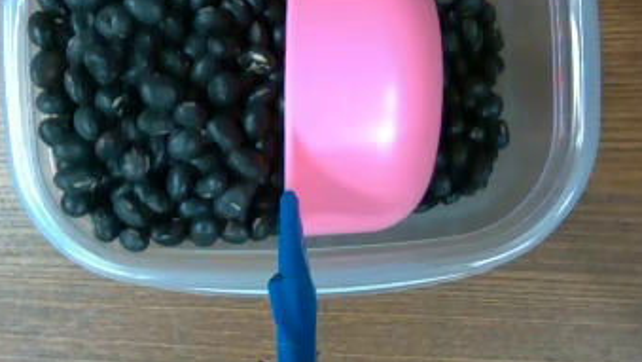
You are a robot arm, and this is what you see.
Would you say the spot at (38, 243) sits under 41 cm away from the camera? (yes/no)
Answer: Yes
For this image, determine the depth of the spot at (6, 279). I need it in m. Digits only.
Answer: 0.243
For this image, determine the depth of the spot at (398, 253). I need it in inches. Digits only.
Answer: 6.7
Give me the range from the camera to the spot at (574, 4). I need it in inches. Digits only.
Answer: 6.3
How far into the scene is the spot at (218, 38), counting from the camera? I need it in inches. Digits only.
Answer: 6.9
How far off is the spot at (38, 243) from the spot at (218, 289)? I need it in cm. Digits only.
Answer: 11.2
